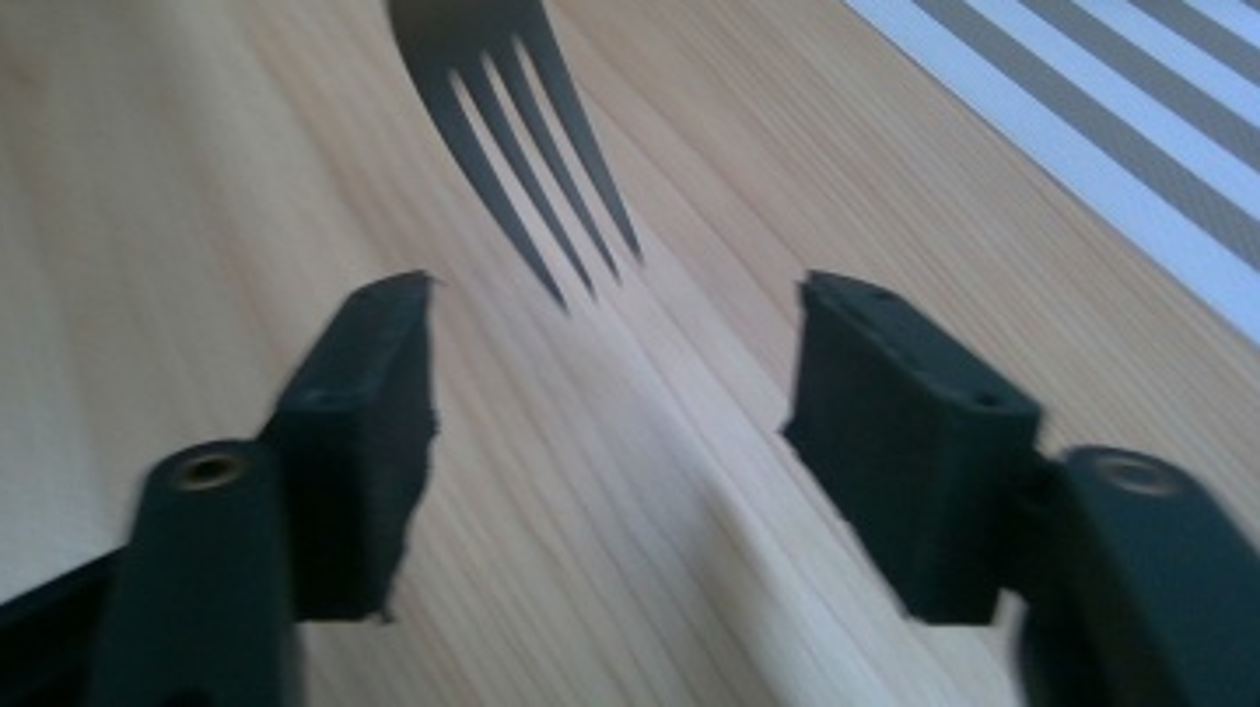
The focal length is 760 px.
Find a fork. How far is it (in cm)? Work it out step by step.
Location: (470, 19)
Opposite edges: (427, 111), (561, 60)
Apparent span = sqrt((561 - 427)^2 + (111 - 60)^2) = 143 px
Actual span: about 3.9 cm
Distance = focal length * actual span / apparent span = 760 * 3.9 / 143 = 20.7 cm
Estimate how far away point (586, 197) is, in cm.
17.9
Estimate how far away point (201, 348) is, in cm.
16.7
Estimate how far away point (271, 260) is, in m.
0.18
